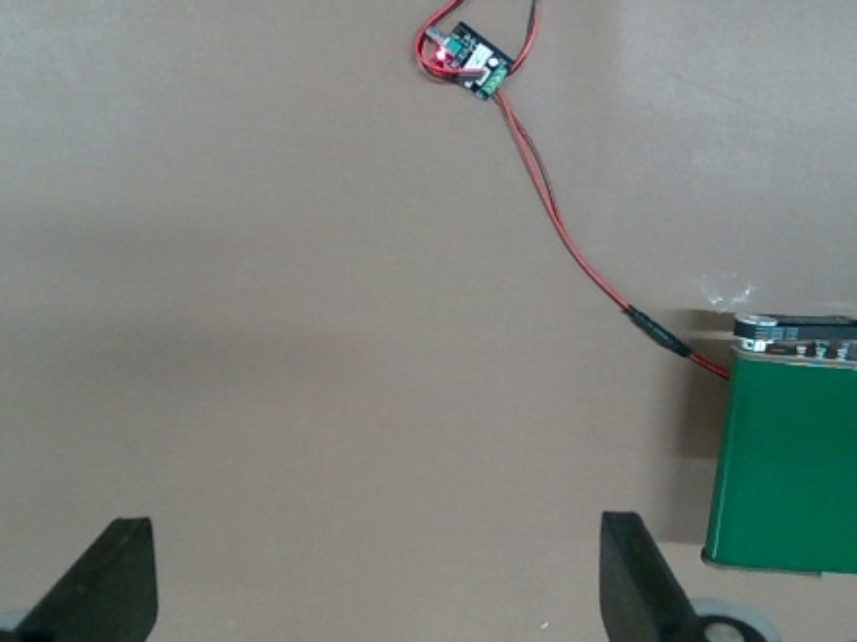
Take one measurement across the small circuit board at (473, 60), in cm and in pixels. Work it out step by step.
Physical size ≈ 5.1 cm
Edge pixels: (445, 37), (501, 83)
Apparent size = √((501 − 445)² + (83 − 37)²) = 72 px
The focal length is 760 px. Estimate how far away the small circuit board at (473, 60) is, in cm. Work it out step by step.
Depth = focal length × physical size / apparent size = 760 × 5.1 / 72 = 53.8 cm
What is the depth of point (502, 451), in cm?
58.9
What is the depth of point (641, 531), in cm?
13.9
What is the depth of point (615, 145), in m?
0.56
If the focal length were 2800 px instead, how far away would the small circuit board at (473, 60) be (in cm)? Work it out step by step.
Depth = focal length × physical size / apparent size = 2800 × 5.1 / 72 = 198.3 cm
